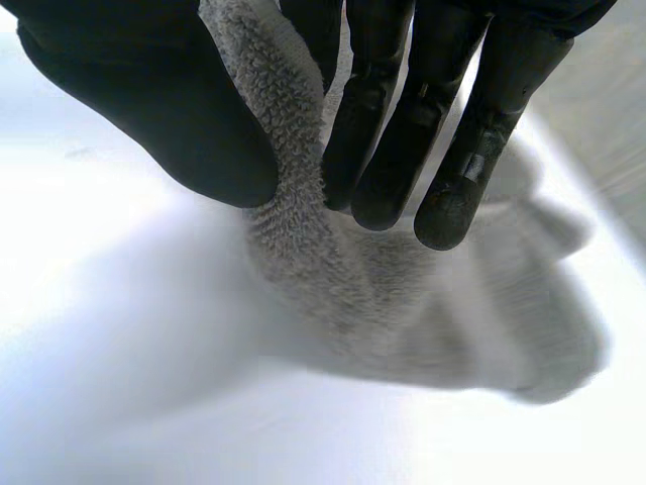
The range from the camera to pixel (x=593, y=182) is 608mm.
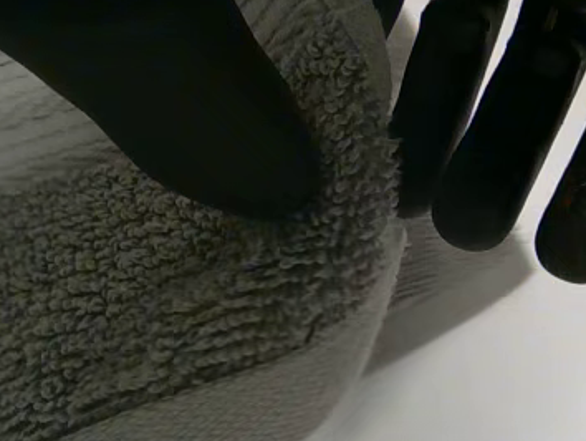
The range from the camera to pixel (x=522, y=319) is 304mm.
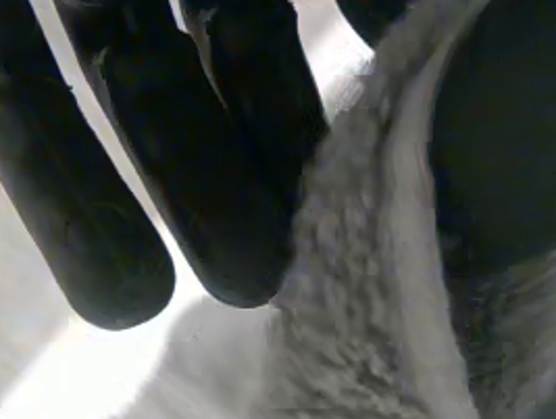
The range from the camera to pixel (x=5, y=209) is 686mm.
